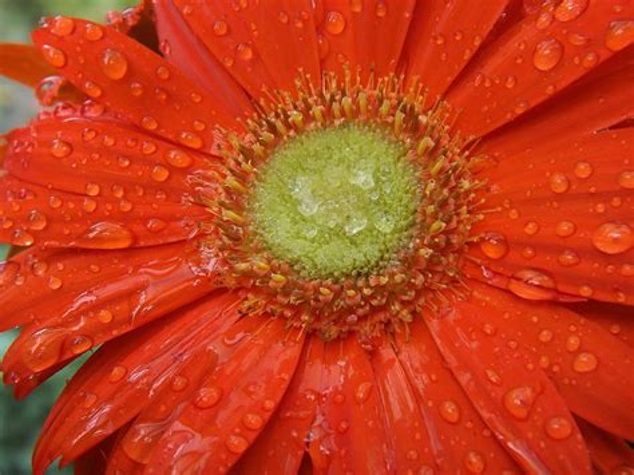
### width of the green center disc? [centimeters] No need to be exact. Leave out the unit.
2

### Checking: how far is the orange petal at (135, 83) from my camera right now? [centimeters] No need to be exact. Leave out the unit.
14

